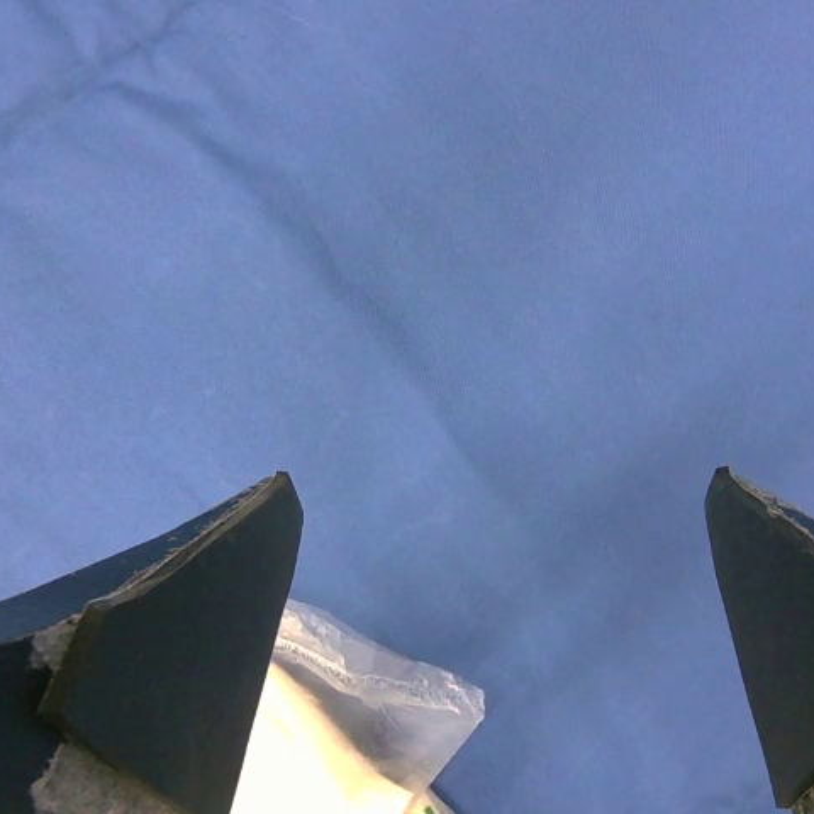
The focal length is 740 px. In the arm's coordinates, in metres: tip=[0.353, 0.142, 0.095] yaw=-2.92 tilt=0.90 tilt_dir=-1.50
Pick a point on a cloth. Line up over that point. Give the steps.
Cloth: pixel (489, 262)
Going straight down, the gripper lands at: (455, 461)
Error right in the picture: about 0.010 m
Error up in the picture: about 0.062 m
Picture right, in the arm's axes = (cos(yaw), sin(yaw)) = (cos(-2.92), sin(-2.92)) = (-0.976, -0.220)
Picture up, in the arm's axes = (-sin(yaw), cos(yaw)) = (0.220, -0.976)
Move = error right * picture right + error up * picture up = 0.010 * (-0.976, -0.220) + 0.062 * (0.220, -0.976) = (0.004, -0.063) m
New position = tip + move = (0.353, 0.142) + (0.004, -0.063) = (0.357, 0.079) m
Length of the move = sqrt(0.004^2 + (-0.063)^2) = 0.063 m
Already lined up (within 0.02 m)? 0.063 >= 0.02, so no
